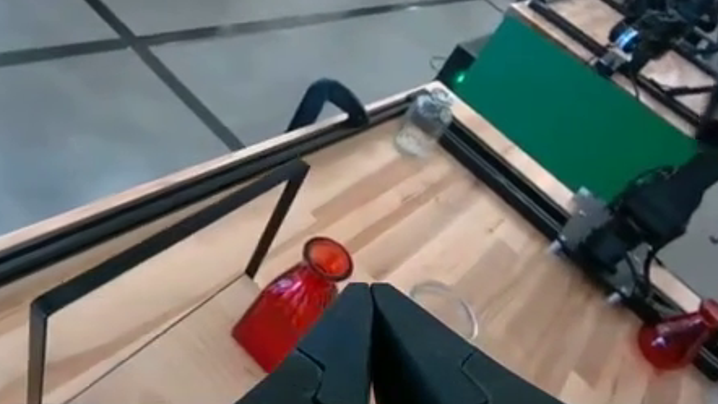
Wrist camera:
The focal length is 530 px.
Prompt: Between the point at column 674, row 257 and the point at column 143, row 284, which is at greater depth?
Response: point at column 674, row 257

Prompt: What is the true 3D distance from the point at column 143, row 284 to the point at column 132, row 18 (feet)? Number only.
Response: 7.1

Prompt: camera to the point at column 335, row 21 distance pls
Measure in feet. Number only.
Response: 10.3

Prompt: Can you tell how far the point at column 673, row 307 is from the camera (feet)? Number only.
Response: 2.6

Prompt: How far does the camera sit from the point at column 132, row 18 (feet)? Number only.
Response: 7.4

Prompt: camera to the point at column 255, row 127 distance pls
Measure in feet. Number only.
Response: 6.9

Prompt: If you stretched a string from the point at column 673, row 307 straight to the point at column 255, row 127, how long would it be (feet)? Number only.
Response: 5.4

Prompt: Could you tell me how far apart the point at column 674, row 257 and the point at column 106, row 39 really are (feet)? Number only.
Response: 8.8

